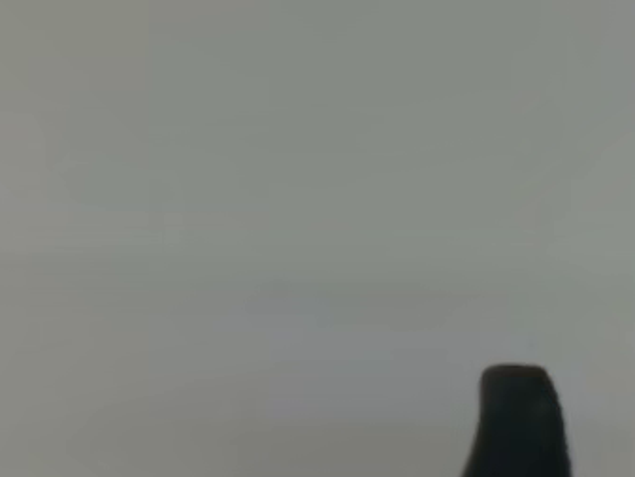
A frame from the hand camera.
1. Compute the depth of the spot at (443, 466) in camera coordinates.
45.1 centimeters
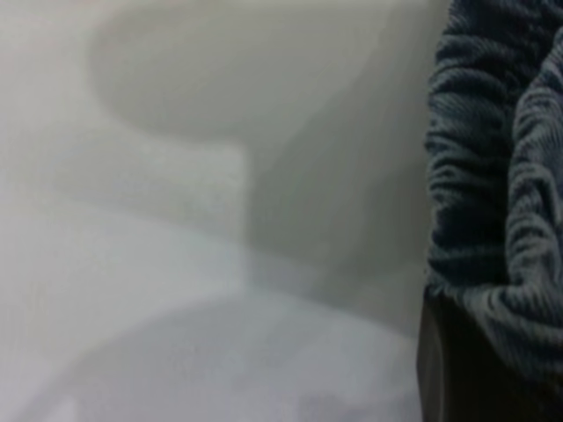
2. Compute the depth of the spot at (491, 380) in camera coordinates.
8.7 centimeters
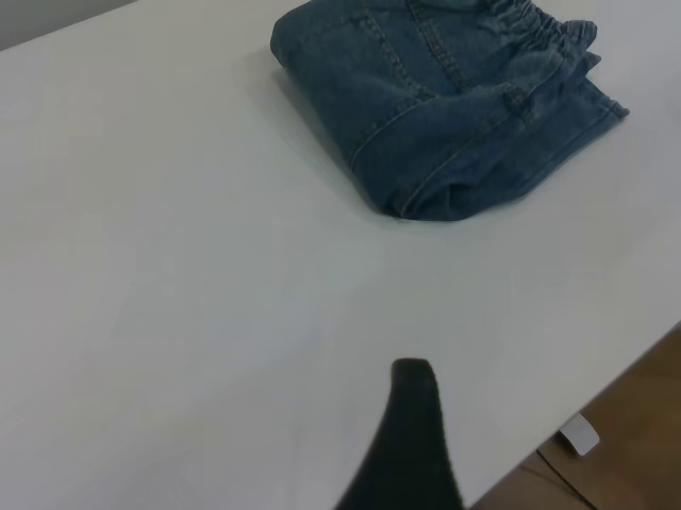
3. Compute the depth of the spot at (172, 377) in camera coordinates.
44.8 centimeters
